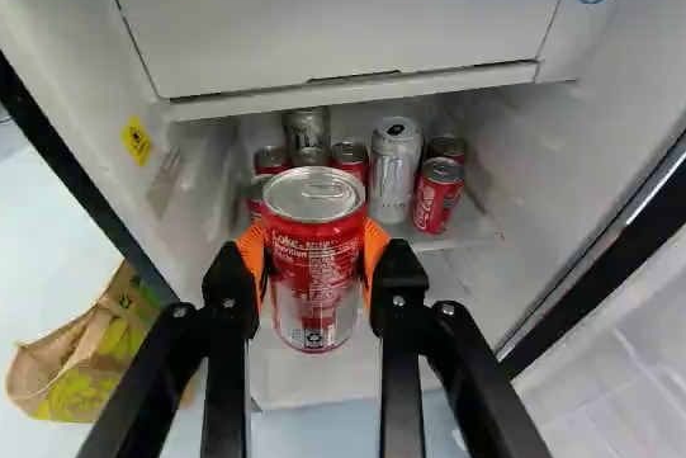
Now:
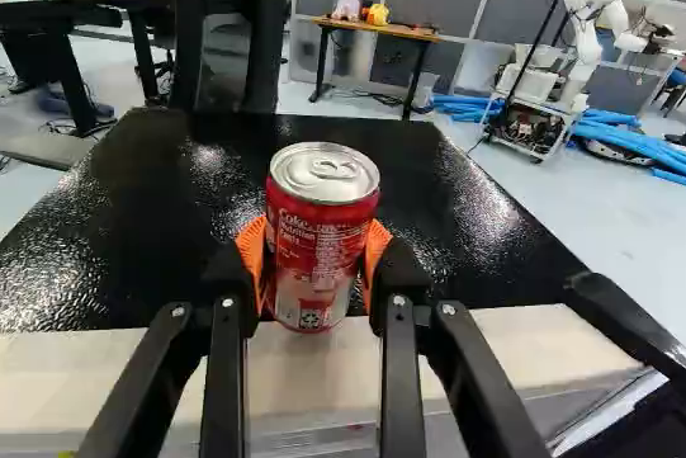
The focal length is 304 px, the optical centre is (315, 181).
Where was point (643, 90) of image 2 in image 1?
out of view
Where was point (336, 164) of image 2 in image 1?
moved
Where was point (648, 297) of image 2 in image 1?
out of view
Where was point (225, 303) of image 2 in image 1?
on the gripper
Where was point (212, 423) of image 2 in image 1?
on the gripper
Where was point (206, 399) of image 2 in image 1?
on the gripper
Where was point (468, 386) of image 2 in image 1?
on the gripper
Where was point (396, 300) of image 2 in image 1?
on the gripper
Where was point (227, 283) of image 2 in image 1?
on the gripper
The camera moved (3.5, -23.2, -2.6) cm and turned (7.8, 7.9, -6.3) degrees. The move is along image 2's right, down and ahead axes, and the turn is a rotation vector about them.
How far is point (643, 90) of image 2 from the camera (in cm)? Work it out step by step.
Same point in image 1: out of view, so can't triangulate
Depth by eye ≈ 274.7 cm
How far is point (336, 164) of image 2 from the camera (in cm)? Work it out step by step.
Same point in image 1: it moved, so can't triangulate
Depth by eye ≈ 14.9 cm
